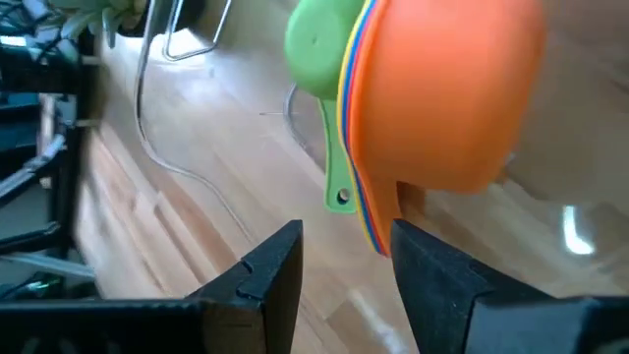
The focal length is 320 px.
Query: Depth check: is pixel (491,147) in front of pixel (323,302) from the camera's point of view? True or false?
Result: true
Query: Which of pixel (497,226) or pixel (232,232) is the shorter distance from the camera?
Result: pixel (497,226)
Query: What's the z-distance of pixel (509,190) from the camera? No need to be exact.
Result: around 7 inches
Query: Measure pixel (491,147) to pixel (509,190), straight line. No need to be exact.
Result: around 3 inches
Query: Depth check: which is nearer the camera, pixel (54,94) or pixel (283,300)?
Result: pixel (283,300)
